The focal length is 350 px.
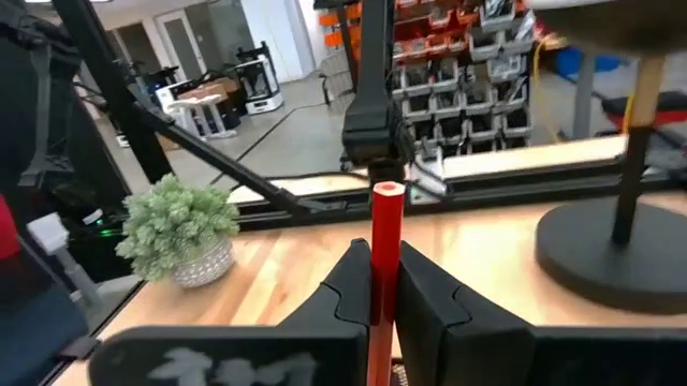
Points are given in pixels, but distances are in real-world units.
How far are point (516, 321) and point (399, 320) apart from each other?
0.105 ft

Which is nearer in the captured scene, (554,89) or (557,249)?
(557,249)

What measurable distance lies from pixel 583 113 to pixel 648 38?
2.334 meters

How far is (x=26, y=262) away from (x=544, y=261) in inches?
54.12

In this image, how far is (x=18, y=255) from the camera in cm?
103.7

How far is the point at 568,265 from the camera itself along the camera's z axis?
32.9 centimetres

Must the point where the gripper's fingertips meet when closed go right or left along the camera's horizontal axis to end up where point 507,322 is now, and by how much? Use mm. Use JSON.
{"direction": "right", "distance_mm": 17}

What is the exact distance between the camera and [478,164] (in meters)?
0.587

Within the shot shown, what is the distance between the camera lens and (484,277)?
1.232 ft

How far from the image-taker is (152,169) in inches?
21.58

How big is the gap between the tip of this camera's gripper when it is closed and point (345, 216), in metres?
0.421

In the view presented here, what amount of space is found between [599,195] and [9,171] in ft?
7.170

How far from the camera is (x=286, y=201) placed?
53.6 centimetres

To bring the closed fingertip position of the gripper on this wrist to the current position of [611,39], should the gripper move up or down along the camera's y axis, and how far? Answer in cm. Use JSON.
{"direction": "up", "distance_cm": 12.8}

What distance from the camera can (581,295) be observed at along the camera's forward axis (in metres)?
0.324

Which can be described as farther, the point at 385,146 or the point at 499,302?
the point at 385,146

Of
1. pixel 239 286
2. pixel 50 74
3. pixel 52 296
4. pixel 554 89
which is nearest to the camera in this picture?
pixel 239 286

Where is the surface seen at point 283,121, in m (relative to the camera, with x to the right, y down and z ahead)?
(-0.809, -0.976, 4.612)

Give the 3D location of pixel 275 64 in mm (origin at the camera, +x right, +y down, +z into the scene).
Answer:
(-1079, -2024, 5375)

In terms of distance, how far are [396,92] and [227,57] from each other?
13.417 feet

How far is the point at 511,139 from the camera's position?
2.023 m

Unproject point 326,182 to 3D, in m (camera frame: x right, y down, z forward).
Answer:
(-0.034, -0.023, 0.662)

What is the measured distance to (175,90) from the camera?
4.958 meters

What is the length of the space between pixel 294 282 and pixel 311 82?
536.2cm

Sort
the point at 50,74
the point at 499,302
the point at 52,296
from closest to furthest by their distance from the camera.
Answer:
the point at 499,302 < the point at 50,74 < the point at 52,296

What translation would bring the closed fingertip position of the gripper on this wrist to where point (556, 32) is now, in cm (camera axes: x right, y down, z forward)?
(15.4, -14.5, 15.8)
